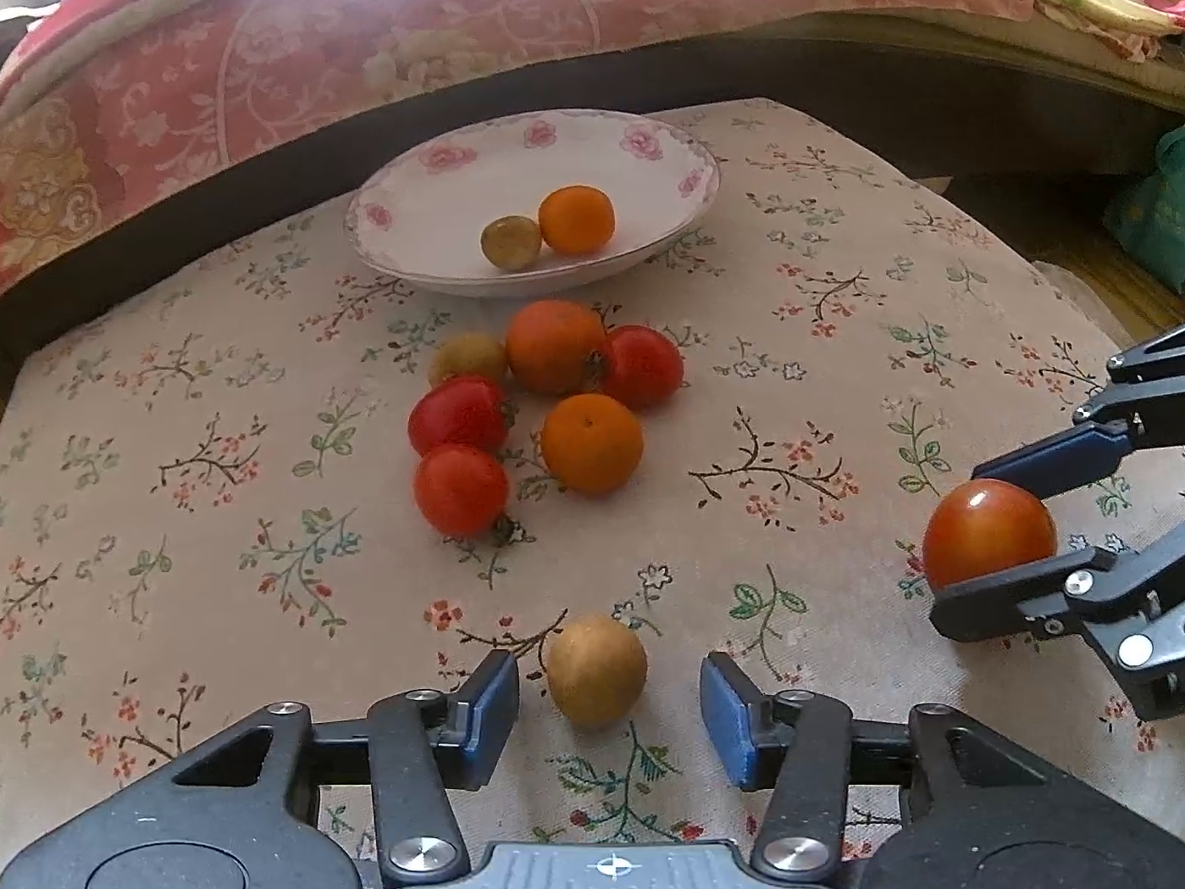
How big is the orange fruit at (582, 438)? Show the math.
Physical size ≈ 3.1 cm
Edges: (547, 417), (635, 469)
Apparent size = √((635 − 547)² + (469 − 417)²) = 102 px
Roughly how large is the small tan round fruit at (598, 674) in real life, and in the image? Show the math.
Physical size ≈ 2.7 cm
Edges: (578, 618), (615, 721)
Apparent size = √((615 − 578)² + (721 − 618)²) = 109 px
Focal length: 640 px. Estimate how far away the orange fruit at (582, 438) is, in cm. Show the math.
Depth = focal length × physical size ÷ apparent size = 640 × 3.1 ÷ 102 = 19.5 cm
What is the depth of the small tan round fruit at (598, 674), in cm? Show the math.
Depth = focal length × physical size ÷ apparent size = 640 × 2.7 ÷ 109 = 15.9 cm
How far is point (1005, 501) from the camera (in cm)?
14.9
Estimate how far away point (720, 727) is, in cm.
12.6
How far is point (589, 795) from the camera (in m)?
0.151
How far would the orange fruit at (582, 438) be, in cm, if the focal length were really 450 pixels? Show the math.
Depth = focal length × physical size ÷ apparent size = 450 × 3.1 ÷ 102 = 13.7 cm
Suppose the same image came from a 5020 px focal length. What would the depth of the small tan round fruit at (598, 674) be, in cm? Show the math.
Depth = focal length × physical size ÷ apparent size = 5020 × 2.7 ÷ 109 = 124.3 cm
